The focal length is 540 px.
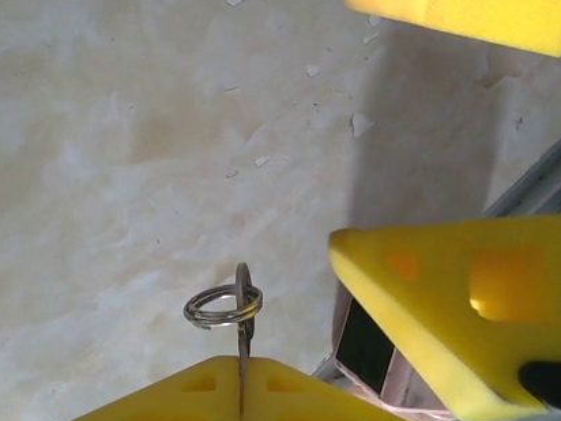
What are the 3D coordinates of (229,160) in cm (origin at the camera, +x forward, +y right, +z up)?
(27.1, -2.6, 2.6)

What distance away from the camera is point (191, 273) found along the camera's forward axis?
0.897 feet

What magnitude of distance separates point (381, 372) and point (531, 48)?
0.19 meters

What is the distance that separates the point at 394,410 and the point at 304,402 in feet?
0.72

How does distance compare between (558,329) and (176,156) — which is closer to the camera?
(558,329)

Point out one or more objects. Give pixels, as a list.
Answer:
- key [243,329]

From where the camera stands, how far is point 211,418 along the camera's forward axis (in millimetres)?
70

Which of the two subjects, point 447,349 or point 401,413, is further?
point 401,413

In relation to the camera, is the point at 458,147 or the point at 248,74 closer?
the point at 248,74

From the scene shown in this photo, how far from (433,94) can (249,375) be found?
0.27 m

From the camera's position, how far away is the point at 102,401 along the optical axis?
10.43 inches

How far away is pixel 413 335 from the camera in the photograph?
82 mm

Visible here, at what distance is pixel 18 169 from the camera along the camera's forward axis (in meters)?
0.23

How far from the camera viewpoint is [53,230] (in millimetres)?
240

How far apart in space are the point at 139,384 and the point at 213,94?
152mm

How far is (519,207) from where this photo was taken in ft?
1.22

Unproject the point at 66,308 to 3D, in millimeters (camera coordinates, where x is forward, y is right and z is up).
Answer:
(249, -102, -47)

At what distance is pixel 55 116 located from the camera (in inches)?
9.09
